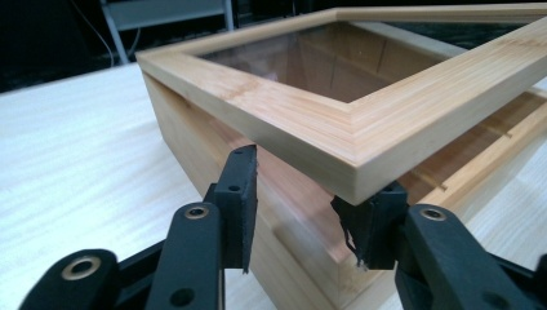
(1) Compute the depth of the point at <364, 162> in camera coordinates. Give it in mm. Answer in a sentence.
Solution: The depth at the point at <364, 162> is 67 millimeters.
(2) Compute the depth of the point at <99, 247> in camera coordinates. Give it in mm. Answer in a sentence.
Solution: The depth at the point at <99, 247> is 194 millimeters.
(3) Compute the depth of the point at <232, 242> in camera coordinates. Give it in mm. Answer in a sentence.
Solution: The depth at the point at <232, 242> is 79 millimeters.
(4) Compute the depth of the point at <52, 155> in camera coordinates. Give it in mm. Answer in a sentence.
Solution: The depth at the point at <52, 155> is 266 millimeters.
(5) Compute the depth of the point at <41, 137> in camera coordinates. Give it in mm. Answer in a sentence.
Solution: The depth at the point at <41, 137> is 288 millimeters.
